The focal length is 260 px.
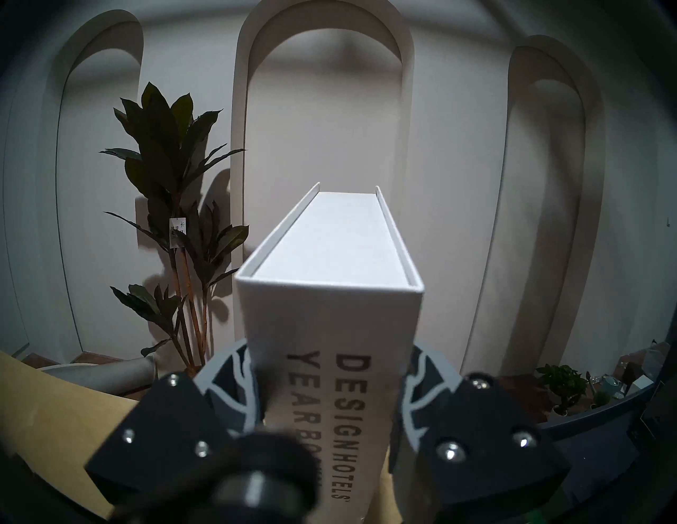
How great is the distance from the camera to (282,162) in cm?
131.4

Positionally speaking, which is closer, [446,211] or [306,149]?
[446,211]

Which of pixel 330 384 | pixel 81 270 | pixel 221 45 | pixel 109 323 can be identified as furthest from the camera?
pixel 109 323

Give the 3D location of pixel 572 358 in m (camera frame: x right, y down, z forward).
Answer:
(1.668, 0.682, 1.453)

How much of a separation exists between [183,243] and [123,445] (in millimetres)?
1146

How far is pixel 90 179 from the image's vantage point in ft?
4.180

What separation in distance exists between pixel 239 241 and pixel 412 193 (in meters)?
0.827

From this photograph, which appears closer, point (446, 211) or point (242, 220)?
point (446, 211)

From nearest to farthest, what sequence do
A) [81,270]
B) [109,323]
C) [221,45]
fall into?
[221,45] → [81,270] → [109,323]

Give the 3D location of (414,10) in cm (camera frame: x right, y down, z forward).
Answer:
(38.8, -115.7, 97.1)

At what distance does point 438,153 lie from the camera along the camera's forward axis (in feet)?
3.739

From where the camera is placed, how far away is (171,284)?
1.249 meters

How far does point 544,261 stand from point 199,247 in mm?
1999

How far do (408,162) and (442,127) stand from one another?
225mm

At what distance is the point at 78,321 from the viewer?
1500 millimetres

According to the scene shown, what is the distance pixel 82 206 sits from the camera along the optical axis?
1.310m

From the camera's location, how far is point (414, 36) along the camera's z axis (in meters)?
1.007

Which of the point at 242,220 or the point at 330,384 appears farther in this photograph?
the point at 242,220

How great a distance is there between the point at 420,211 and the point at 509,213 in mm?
664

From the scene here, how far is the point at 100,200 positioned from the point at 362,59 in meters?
1.662

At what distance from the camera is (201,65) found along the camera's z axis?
1006 millimetres

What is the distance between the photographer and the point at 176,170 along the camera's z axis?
94.1cm

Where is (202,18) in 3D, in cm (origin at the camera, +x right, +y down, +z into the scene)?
(-59.2, -111.9, 94.4)
